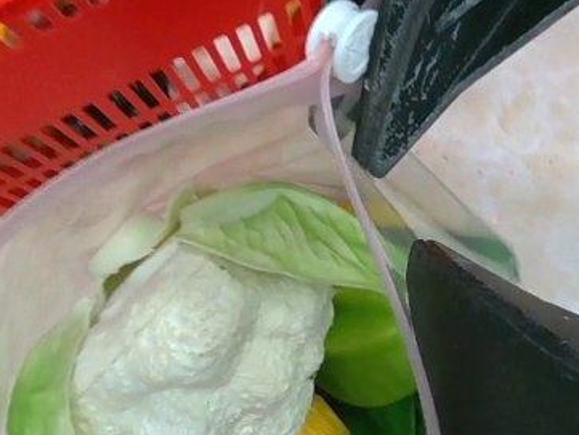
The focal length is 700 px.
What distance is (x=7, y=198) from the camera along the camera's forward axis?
475 mm

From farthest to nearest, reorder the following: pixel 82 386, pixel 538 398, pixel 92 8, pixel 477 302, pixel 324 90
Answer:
pixel 92 8 > pixel 82 386 > pixel 324 90 > pixel 477 302 > pixel 538 398

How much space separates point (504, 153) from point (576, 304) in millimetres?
104

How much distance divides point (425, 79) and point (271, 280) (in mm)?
82

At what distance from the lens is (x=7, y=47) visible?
0.338 metres

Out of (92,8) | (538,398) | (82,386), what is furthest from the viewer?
(92,8)

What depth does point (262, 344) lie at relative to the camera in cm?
20.9

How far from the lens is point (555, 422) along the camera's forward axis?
0.092 m

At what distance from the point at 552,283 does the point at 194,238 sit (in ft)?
0.972

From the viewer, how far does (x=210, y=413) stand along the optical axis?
0.204 m

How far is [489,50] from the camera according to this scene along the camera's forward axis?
0.160 m

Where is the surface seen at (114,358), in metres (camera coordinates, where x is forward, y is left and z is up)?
(0.194, 0.050, -0.040)

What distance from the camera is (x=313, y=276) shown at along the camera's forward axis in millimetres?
201

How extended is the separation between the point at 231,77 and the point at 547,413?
38.5 centimetres

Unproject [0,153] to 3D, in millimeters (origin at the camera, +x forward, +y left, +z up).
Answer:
(421, 184, 40)

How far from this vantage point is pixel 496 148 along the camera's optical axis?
1.545 ft

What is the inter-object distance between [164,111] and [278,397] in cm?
28.9

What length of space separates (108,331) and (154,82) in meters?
0.259

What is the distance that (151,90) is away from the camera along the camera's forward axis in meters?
0.430

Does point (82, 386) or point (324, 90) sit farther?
point (82, 386)

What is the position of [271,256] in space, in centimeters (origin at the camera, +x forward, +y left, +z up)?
(20.1, 0.6, -1.1)

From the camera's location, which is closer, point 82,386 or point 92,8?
point 82,386
